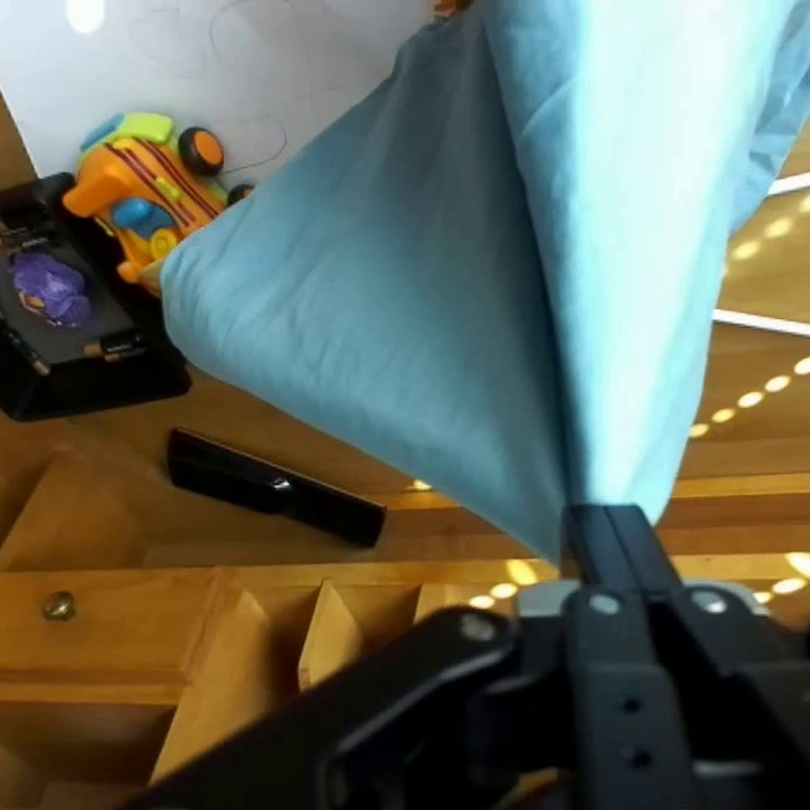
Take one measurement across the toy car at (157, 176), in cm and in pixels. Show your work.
True span ≈ 8.2 cm
Edge pixels: (109, 232), (200, 128)
Span in the image = √((200 − 109)² + (232 − 128)²) = 138 px
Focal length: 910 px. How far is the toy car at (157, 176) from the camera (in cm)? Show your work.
Depth = focal length × true span / span in the image = 910 × 8.2 / 138 = 54.1 cm
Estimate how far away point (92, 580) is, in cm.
63.6
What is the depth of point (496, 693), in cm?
11.9
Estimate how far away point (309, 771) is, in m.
0.094
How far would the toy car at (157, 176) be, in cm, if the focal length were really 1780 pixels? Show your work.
Depth = focal length × true span / span in the image = 1780 × 8.2 / 138 = 105.8 cm
